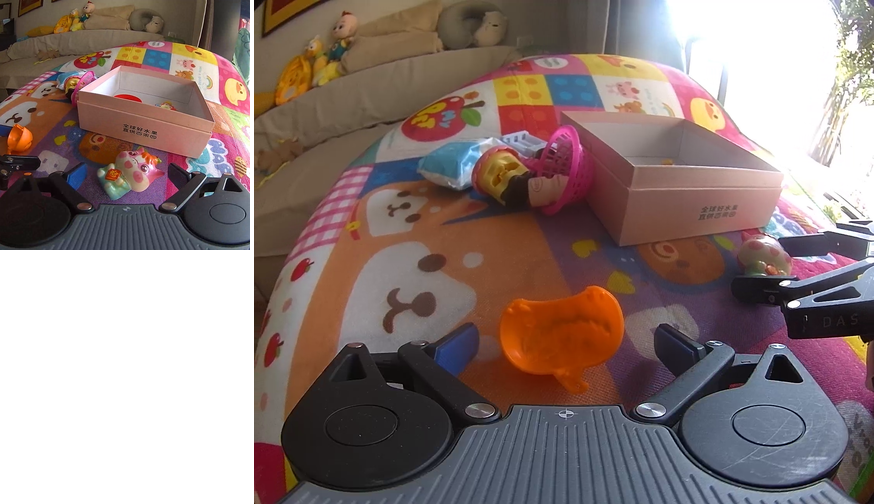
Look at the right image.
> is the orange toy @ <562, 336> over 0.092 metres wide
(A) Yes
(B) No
(B) No
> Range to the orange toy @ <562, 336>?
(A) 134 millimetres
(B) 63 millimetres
(A) 134 millimetres
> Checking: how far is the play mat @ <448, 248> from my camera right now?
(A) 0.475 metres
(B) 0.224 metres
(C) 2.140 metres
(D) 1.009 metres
(B) 0.224 metres
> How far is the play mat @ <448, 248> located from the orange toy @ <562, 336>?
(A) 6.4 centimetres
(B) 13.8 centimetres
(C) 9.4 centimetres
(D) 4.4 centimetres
(B) 13.8 centimetres
